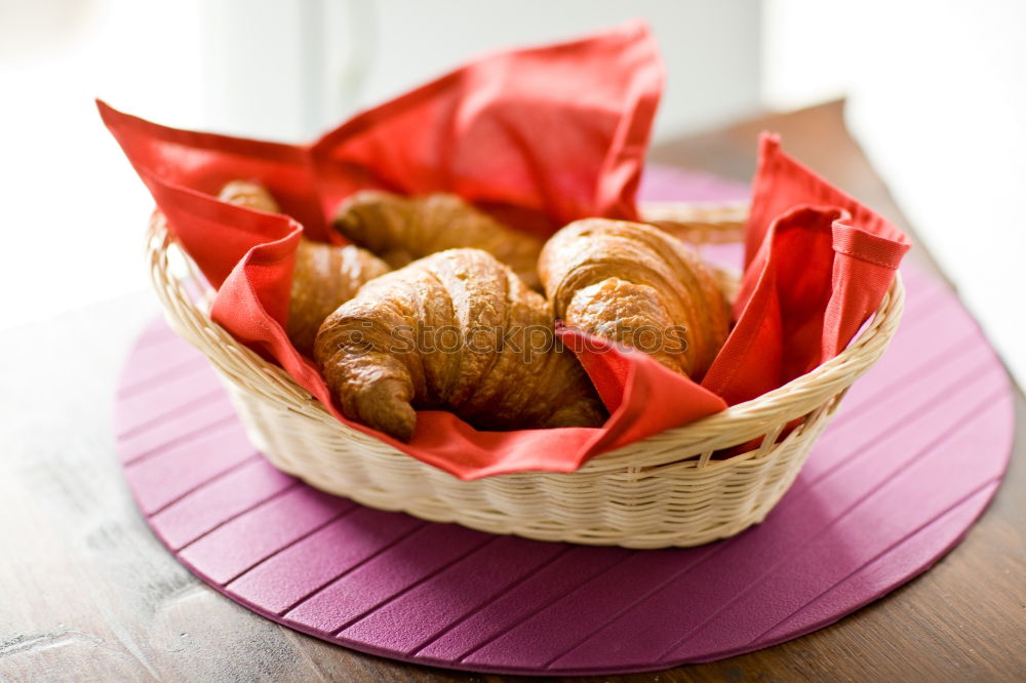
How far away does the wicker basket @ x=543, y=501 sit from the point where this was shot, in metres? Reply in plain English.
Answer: About 0.602 m from the camera.
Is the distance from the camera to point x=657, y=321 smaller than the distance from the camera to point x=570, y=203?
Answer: yes
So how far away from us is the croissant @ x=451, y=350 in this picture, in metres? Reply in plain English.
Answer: Roughly 0.610 m.
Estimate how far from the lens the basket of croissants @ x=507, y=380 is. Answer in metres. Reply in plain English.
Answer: It's 0.615 m away.
